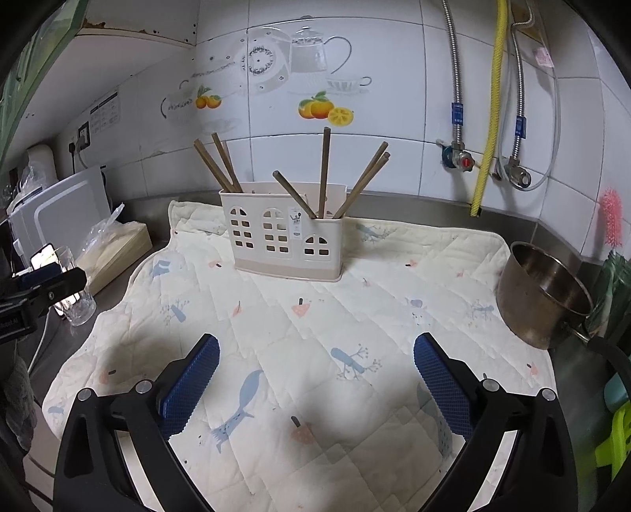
Operator: Check whether the distance from the camera to the quilted mat @ 394,284 is below 30 centimeters. True or false?
Robot: false
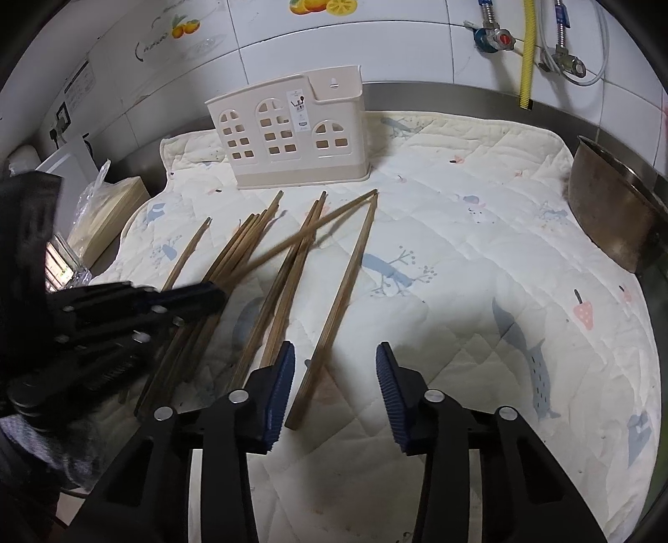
Operator: Check whether the distance from the camera to the holder @ 292,138 is below 10 centimeters. True or false?
Robot: false
